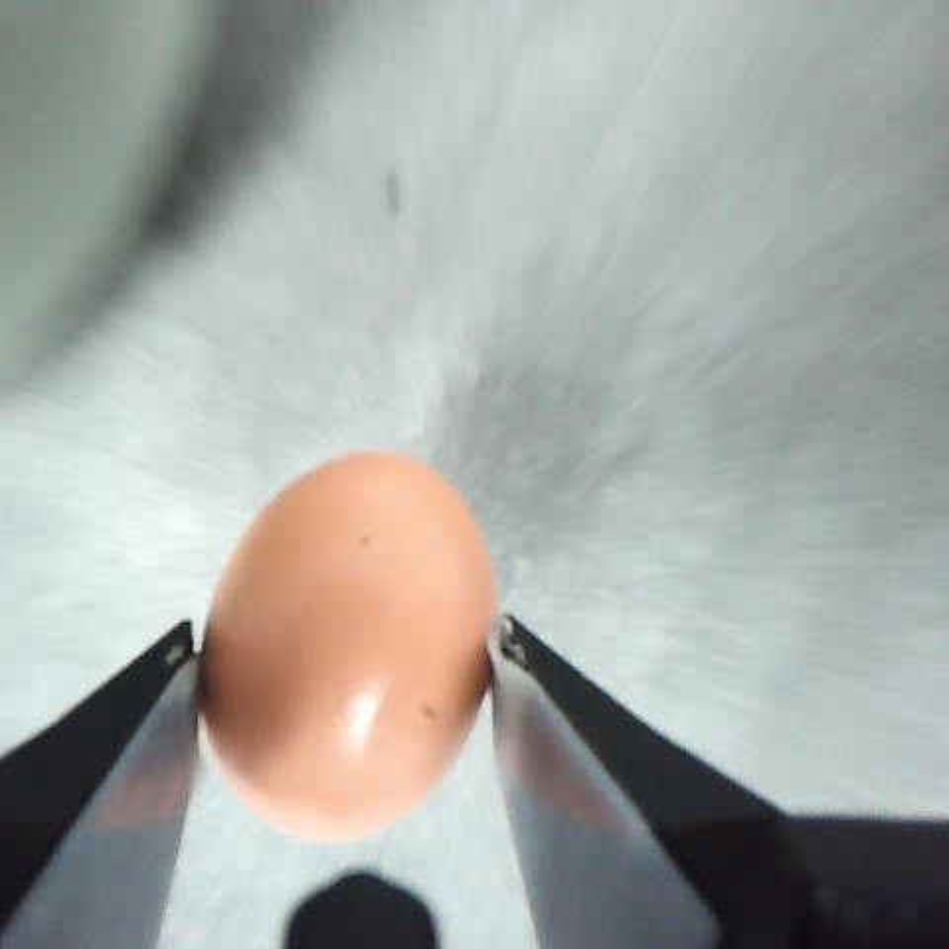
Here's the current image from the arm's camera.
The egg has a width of 1.5 in.
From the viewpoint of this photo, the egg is 4.4 in away.
